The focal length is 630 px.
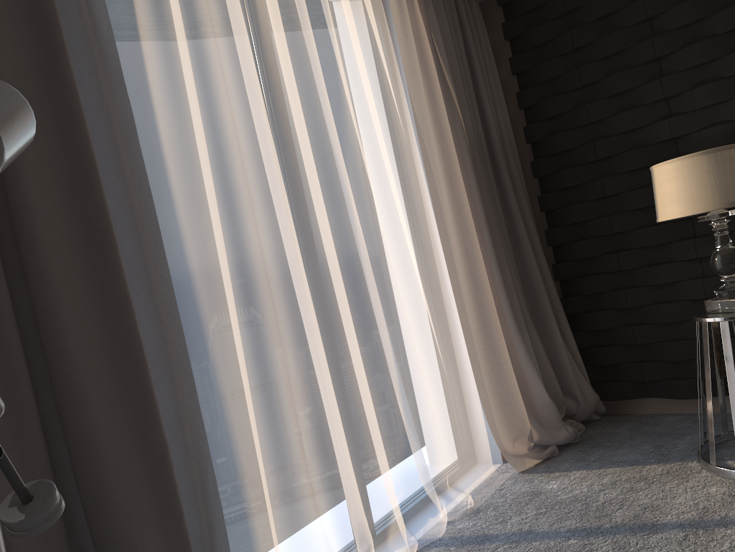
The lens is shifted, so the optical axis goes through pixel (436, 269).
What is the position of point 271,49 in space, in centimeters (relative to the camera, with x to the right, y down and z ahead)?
(-55, -73, 209)

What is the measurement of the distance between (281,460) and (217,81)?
1.14 meters

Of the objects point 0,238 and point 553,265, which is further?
point 553,265

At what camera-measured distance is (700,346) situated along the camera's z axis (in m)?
2.67

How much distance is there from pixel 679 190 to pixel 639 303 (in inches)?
39.9

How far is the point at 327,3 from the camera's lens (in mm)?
2411

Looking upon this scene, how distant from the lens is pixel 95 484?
1230 millimetres

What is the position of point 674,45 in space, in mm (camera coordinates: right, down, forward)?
(1139, -1072, 3026)

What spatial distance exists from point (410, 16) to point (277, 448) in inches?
81.6

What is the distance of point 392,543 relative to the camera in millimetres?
2169

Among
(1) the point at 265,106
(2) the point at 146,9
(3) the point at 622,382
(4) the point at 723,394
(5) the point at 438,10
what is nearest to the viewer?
(2) the point at 146,9

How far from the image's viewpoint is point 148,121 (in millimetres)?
1680

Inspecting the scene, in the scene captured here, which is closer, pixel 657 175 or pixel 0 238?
pixel 0 238

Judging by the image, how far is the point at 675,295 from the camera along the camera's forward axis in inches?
126

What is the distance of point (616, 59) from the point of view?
3233 mm

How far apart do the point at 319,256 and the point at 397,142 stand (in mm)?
801

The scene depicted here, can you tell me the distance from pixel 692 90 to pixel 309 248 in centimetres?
201

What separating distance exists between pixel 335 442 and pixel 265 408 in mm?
261

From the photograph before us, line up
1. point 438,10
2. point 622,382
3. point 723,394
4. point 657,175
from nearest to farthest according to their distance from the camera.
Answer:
point 657,175, point 723,394, point 438,10, point 622,382

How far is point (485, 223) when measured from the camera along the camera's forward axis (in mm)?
3026

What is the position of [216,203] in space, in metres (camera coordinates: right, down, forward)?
(-0.62, -0.19, 1.78)

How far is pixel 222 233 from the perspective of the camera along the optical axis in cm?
178

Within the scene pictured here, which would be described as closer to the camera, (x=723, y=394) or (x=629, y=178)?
(x=723, y=394)
